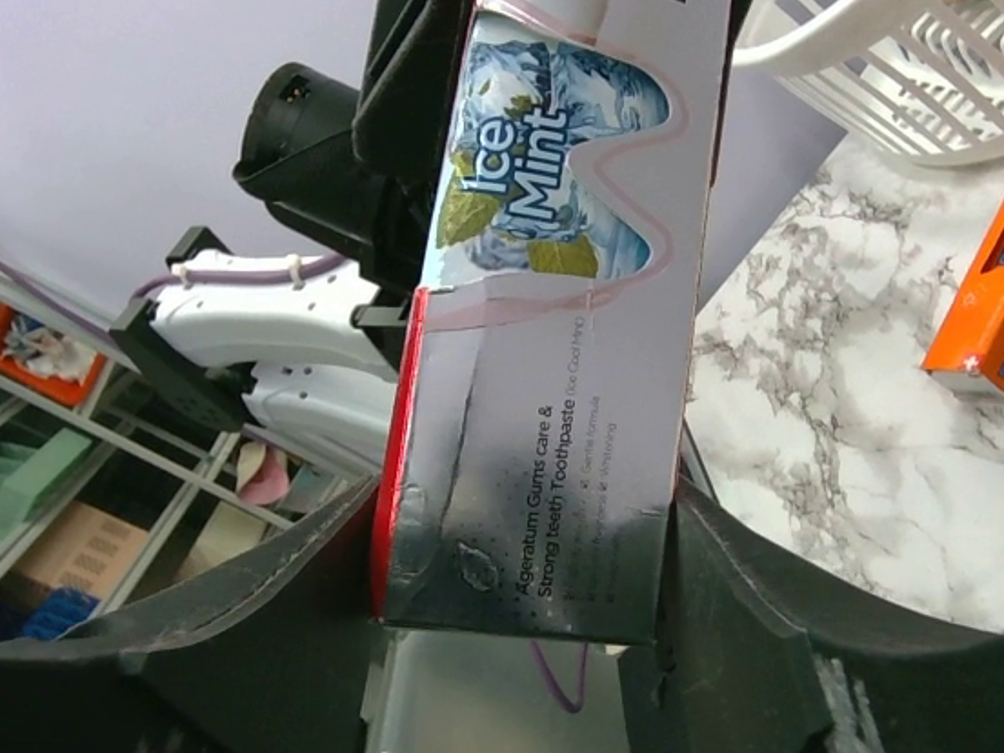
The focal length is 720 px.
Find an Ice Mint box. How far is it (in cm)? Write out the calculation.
Location: (528, 490)
Edges: (424, 270), (695, 310)
Apparent size = sqrt((695 - 424)^2 + (310 - 270)^2) = 274 px
True size ≈ 4.7 cm
Depth = focal length * true size / apparent size = 720 * 4.7 / 274 = 12.4 cm
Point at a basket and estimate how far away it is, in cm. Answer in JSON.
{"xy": [935, 64], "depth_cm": 38.7}
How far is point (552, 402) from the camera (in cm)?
11.9
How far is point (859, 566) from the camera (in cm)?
37.9
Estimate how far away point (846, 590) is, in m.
0.085
